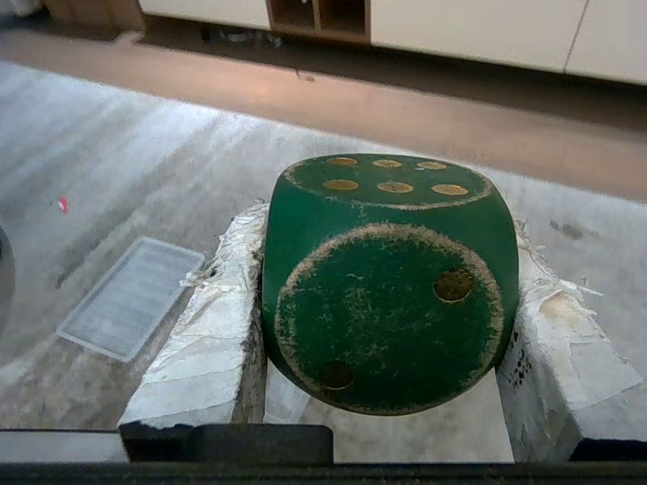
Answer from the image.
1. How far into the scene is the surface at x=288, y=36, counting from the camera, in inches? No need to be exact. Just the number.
69
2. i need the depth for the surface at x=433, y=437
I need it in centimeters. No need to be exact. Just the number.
69
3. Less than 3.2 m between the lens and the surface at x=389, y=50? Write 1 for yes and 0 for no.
1
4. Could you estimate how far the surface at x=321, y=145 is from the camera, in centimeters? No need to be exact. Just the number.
123
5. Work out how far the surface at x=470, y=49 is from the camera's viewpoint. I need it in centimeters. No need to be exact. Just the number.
128
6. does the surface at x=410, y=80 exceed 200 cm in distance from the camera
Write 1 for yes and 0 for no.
0
